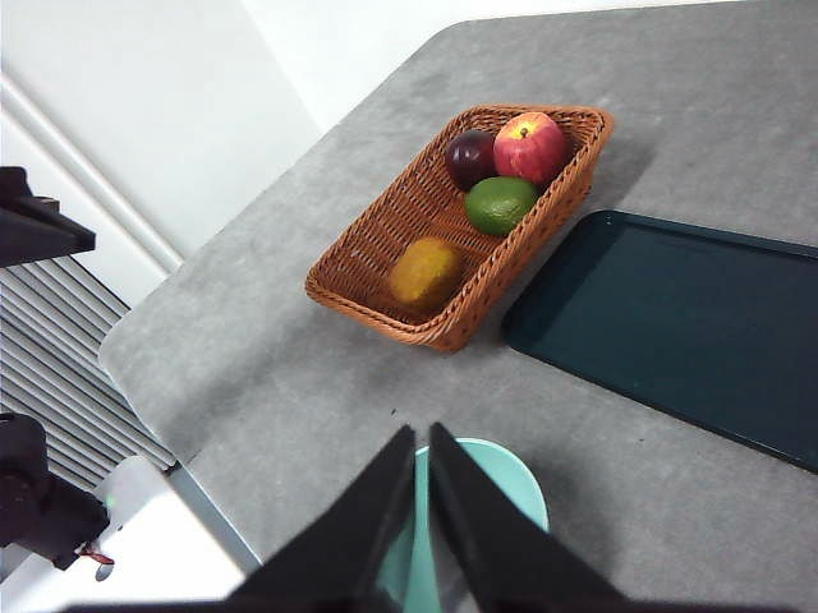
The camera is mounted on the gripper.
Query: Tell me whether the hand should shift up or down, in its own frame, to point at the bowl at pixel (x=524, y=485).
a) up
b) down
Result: b)
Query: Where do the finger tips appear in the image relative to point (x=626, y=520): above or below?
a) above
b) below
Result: a)
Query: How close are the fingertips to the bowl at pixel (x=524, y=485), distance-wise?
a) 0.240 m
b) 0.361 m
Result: a)
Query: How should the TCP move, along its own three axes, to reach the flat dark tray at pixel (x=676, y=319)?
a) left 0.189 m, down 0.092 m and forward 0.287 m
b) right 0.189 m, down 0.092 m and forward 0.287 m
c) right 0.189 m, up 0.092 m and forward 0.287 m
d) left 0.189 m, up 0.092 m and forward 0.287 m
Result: b)
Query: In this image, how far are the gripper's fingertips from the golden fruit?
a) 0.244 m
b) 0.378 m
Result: b)
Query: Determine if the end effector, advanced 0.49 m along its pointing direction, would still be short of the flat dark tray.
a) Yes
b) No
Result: b)
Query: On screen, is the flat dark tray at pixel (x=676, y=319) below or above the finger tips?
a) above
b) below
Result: a)
